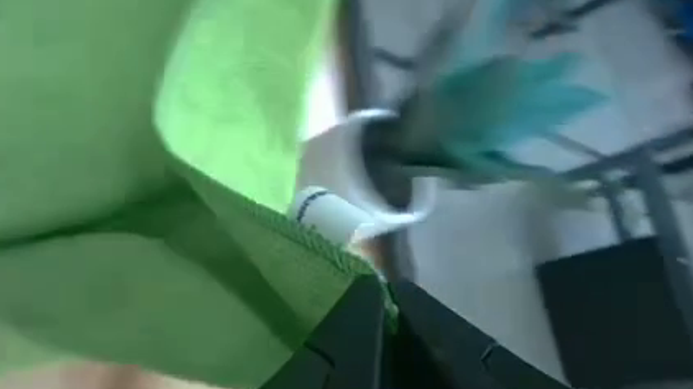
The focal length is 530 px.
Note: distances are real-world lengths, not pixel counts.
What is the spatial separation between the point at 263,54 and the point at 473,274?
2.181 meters

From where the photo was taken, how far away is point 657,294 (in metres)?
2.204

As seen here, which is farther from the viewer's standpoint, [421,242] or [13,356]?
[421,242]

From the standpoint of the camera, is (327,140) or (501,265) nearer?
(327,140)

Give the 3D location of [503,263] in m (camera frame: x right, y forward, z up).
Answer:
(0.727, 2.465, -0.321)

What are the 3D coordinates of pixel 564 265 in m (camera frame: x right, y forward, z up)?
(1.031, 2.513, -0.335)

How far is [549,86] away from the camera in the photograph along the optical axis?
0.399m

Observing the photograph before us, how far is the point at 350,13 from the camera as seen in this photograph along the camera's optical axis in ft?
1.894

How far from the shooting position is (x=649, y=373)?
87.42 inches

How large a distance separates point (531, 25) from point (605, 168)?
1254 millimetres

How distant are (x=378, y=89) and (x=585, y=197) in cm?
300.4

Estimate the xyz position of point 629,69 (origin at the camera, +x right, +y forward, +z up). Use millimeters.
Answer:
(2573, 4847, 1132)

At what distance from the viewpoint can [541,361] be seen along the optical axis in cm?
240.6

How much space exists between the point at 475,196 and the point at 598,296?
70.6 cm

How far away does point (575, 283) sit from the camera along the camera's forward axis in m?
2.464

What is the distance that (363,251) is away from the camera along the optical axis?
18.78 inches

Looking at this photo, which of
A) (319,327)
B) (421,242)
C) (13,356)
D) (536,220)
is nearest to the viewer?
(319,327)

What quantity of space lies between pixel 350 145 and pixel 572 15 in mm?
3795

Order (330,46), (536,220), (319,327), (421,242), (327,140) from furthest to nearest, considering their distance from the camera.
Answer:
1. (536,220)
2. (421,242)
3. (330,46)
4. (327,140)
5. (319,327)

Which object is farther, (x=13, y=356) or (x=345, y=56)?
(x=345, y=56)

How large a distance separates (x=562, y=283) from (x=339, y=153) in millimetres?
2388

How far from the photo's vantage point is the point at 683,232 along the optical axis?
249.9 centimetres

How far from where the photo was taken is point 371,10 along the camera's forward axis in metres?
2.407
